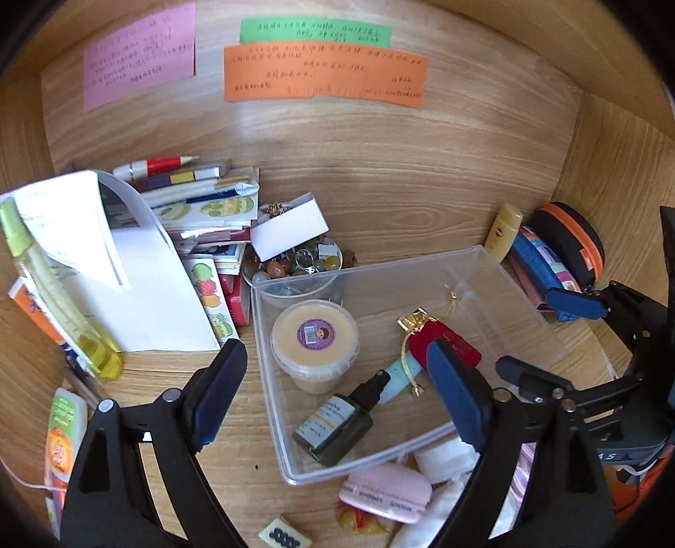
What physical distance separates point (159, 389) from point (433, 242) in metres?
0.401

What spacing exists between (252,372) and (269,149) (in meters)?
0.225

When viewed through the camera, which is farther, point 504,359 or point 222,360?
point 504,359

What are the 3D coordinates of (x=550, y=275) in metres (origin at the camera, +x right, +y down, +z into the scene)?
(0.298, 0.004, 0.273)

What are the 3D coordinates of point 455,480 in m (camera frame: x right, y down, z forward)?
(0.084, 0.148, 0.125)

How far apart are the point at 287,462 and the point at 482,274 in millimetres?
273

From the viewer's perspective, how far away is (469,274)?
292mm

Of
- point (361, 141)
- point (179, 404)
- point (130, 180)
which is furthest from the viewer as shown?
point (361, 141)

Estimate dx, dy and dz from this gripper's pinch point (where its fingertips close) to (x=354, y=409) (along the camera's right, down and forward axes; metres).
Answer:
(0.012, 0.063, 0.037)

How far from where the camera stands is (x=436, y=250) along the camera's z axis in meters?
0.381

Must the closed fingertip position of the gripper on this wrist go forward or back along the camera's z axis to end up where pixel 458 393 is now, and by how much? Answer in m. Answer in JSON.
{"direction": "back", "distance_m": 0.053}

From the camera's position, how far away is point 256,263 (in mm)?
248

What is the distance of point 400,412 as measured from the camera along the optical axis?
20.5cm

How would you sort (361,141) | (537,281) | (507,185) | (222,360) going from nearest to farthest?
(222,360), (361,141), (537,281), (507,185)

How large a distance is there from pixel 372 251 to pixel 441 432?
262 millimetres

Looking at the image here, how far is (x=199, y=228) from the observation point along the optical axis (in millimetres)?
165

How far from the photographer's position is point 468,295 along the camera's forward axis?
0.298 meters

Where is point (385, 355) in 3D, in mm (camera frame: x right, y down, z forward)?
(48, 84, 251)

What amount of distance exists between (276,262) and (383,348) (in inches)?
5.43

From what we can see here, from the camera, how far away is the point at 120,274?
0.513 feet

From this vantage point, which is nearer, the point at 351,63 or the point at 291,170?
the point at 351,63

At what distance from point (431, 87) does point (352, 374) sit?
313 millimetres

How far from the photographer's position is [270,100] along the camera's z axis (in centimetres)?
20.6

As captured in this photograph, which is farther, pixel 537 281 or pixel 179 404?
pixel 537 281

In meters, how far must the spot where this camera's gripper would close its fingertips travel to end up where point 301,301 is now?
0.099

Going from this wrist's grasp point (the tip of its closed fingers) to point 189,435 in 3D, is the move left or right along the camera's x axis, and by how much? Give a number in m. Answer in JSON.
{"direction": "left", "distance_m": 0.045}

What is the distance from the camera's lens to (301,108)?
0.717ft
